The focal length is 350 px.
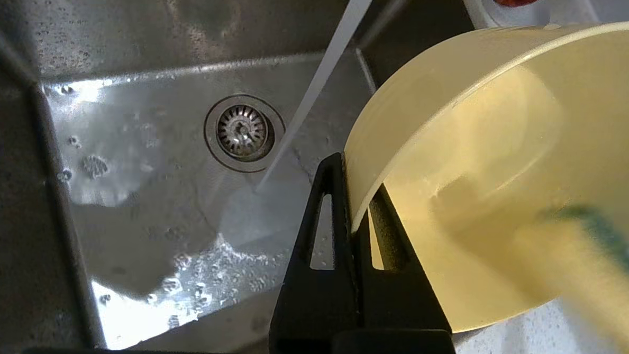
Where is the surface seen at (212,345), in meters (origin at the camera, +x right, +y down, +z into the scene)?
(-0.125, 0.206, 0.413)

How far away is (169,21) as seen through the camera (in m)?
0.392

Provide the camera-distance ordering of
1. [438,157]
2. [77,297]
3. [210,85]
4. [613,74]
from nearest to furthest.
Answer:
[613,74], [438,157], [77,297], [210,85]

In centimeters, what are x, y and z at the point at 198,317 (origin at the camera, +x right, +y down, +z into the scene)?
(-14.4, 17.4, 41.7)

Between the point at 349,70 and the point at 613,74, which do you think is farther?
the point at 349,70

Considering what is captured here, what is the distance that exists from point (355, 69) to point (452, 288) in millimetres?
487

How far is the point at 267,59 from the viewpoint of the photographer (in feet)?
1.747

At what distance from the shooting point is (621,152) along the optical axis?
0.133 meters

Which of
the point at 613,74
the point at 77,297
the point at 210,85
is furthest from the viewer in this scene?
the point at 210,85

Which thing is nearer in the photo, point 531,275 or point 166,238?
point 531,275

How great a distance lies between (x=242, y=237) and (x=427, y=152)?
352mm

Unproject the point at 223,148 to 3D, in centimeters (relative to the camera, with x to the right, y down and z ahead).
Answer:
(-13.0, -4.0, 48.9)

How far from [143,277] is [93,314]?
6.2 centimetres

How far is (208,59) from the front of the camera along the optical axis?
489mm

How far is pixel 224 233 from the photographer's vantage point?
0.458 meters

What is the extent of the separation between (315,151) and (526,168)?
1.261 feet

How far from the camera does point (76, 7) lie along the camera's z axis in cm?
33.6

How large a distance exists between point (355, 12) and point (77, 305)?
40.3 centimetres

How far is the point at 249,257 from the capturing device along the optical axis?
46.0cm

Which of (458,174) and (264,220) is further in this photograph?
(264,220)

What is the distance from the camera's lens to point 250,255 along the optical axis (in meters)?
0.461

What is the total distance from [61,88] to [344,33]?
1.324ft

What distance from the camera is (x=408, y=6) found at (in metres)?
0.476
